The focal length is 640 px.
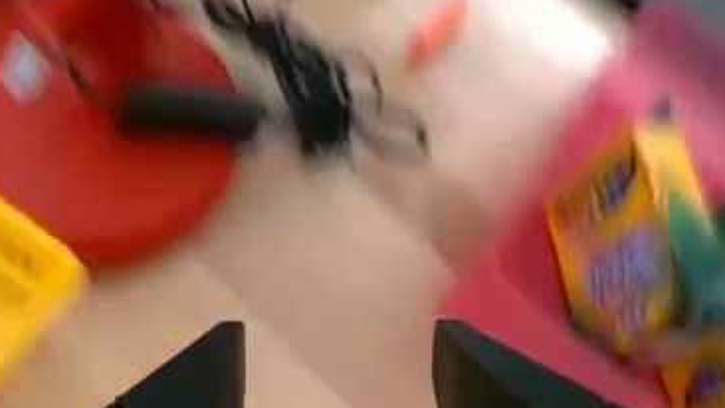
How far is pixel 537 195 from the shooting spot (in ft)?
1.150

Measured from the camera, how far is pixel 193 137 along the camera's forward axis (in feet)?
0.873

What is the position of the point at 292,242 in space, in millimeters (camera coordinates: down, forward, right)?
(18, 294, -33)

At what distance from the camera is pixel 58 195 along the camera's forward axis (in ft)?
0.769

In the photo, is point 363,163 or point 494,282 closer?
point 494,282

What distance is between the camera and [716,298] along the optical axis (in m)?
0.268

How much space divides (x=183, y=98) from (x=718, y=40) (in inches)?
12.60

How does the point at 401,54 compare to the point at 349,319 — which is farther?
the point at 401,54

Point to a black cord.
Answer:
(310, 76)

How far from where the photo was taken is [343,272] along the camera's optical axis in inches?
11.65

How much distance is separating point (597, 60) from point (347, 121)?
22.5 centimetres

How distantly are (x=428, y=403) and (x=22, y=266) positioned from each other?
0.173 meters

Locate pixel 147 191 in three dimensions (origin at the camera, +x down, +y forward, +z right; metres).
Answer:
(-0.005, 0.251, -0.086)

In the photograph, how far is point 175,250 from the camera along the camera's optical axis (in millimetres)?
269

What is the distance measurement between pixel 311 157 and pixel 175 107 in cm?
9.0

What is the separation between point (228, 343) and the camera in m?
0.090

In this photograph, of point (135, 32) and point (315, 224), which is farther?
point (315, 224)

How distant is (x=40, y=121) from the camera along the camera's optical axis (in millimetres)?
246
